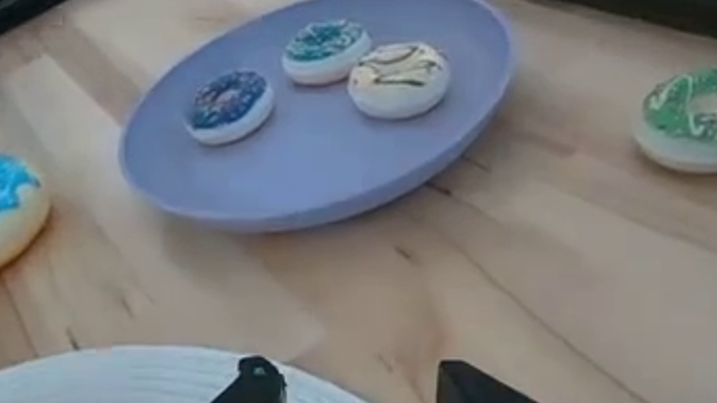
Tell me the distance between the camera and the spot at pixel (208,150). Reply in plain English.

Estimated at 36.0 cm.

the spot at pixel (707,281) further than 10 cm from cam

yes

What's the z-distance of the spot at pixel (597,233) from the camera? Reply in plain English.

26.2 cm or so.

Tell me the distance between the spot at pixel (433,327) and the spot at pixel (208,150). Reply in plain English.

Around 17.4 cm, point to point.

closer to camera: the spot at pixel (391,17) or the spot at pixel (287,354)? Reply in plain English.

The spot at pixel (287,354), it seems.

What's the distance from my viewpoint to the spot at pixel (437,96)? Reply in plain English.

Roughly 33.3 cm from the viewpoint.

